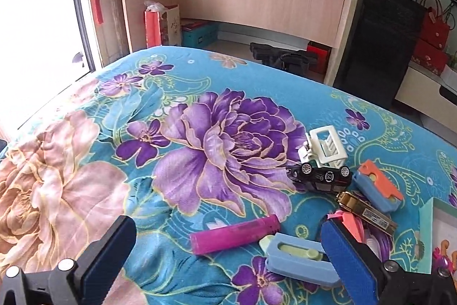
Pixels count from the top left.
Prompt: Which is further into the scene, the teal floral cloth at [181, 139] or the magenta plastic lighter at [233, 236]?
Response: the teal floral cloth

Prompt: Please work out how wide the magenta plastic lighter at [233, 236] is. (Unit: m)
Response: ~0.020 m

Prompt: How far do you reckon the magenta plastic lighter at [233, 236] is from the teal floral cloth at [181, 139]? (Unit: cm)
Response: ~13.8 cm

